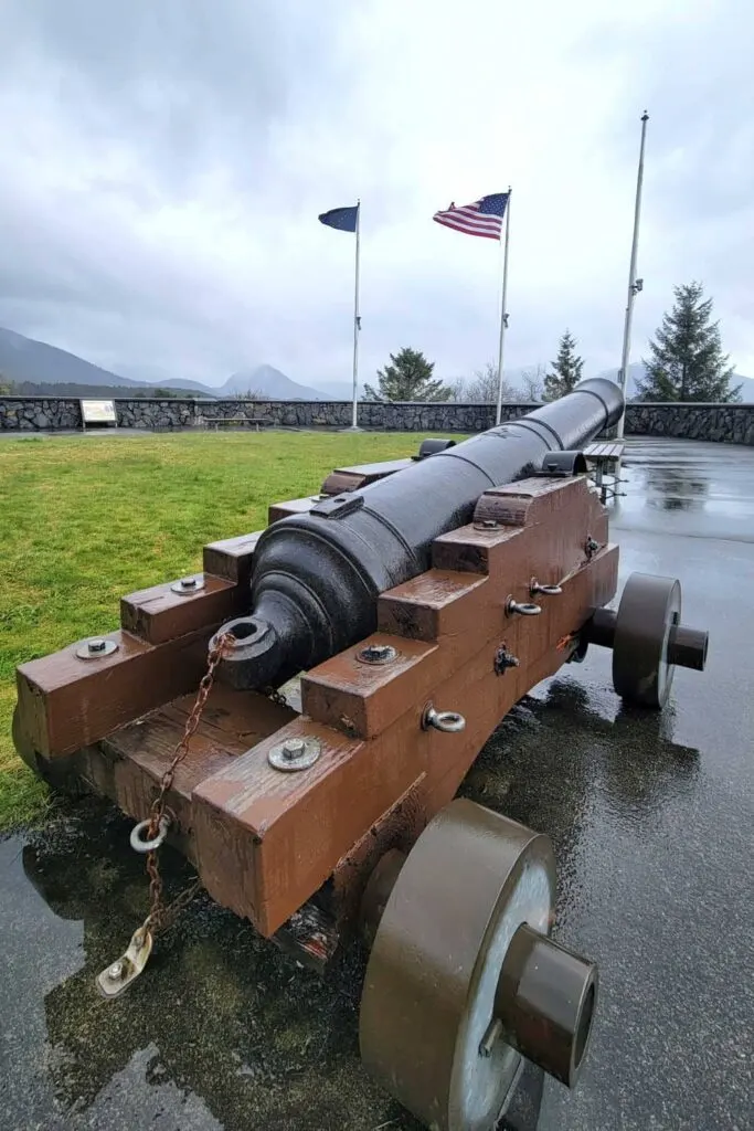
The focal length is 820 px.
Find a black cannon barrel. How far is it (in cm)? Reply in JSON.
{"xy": [386, 537], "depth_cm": 229.7}
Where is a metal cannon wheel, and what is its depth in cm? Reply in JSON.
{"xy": [646, 640], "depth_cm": 278.6}
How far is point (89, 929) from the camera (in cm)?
214.6
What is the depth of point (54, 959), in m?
2.095
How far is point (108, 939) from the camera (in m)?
2.128
